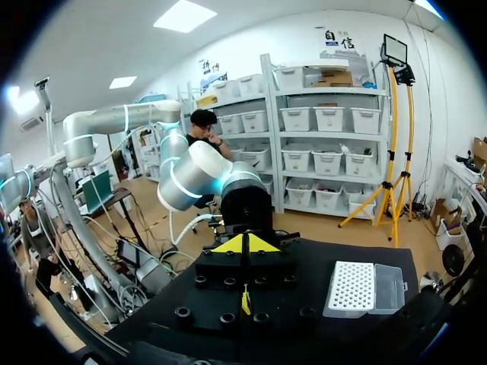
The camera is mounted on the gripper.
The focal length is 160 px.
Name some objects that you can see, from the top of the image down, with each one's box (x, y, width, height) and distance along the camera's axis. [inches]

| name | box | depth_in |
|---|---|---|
| white storage bin | [275, 67, 29, 23] | 49.8 |
| cardboard box | [312, 70, 41, 17] | 49.1 |
| white storage bin | [237, 74, 26, 23] | 59.6 |
| white storage bin | [212, 81, 28, 21] | 65.6 |
| white storage bin | [280, 107, 30, 25] | 55.1 |
| white storage bin | [313, 107, 32, 25] | 48.7 |
| white storage bin | [350, 108, 30, 27] | 41.1 |
| white storage bin | [241, 111, 28, 22] | 64.3 |
| white storage bin | [218, 114, 26, 21] | 70.8 |
| white storage bin | [282, 143, 30, 29] | 59.8 |
| white storage bin | [312, 144, 31, 32] | 52.2 |
| white storage bin | [240, 144, 31, 28] | 64.8 |
| white storage bin | [345, 146, 30, 32] | 48.1 |
| white storage bin | [262, 176, 11, 19] | 76.5 |
| white storage bin | [285, 178, 29, 29] | 65.1 |
| white storage bin | [314, 180, 28, 29] | 59.4 |
| white storage bin | [349, 195, 27, 25] | 55.5 |

